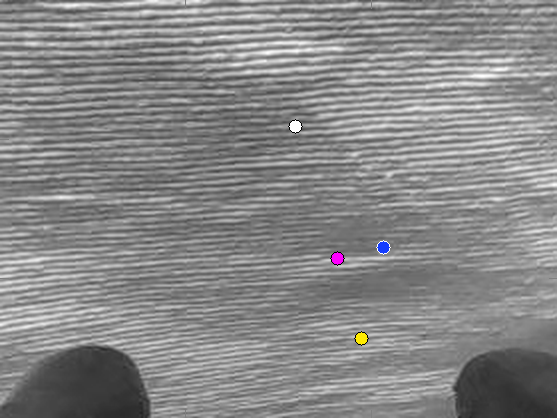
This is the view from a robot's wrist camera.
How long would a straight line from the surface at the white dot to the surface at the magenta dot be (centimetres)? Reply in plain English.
It comes to 4 cm.
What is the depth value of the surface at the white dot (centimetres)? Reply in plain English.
16 cm.
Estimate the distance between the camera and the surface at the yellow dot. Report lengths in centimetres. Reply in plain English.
Roughly 20 cm.
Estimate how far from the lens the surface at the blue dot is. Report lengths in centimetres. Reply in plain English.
I'd estimate 18 cm.
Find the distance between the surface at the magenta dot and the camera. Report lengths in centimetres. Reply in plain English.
The depth is 18 cm.
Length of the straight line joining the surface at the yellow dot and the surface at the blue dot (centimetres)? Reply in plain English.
It's about 3 cm.
